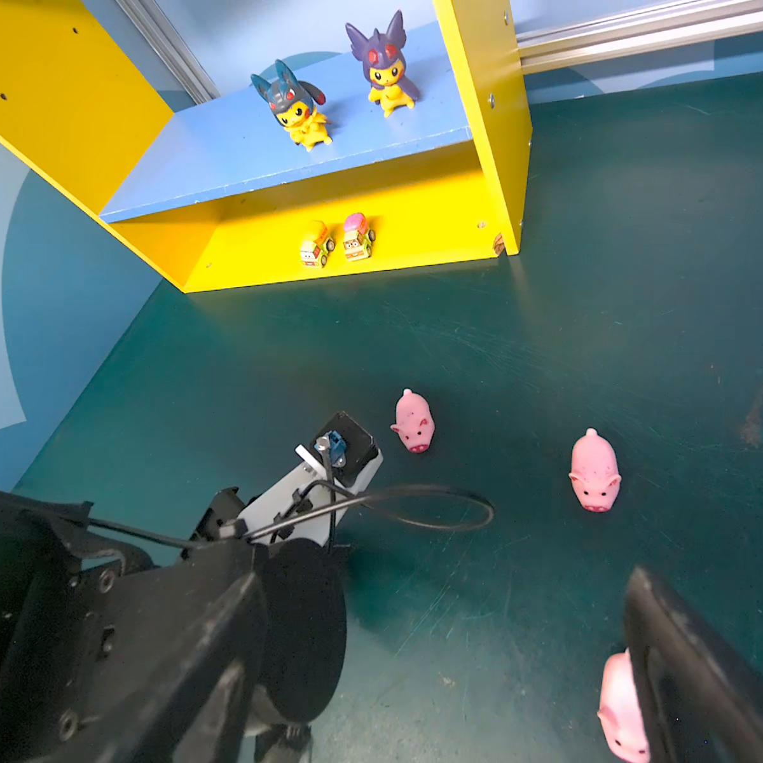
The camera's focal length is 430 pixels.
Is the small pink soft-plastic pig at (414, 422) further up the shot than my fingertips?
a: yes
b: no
a
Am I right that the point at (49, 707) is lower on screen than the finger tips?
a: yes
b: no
a
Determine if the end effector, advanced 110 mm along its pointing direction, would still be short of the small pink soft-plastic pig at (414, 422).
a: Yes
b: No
a
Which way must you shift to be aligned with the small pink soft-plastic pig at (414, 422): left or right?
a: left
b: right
a
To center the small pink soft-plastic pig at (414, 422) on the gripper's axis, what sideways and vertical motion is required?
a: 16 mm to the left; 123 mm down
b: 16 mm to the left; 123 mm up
a
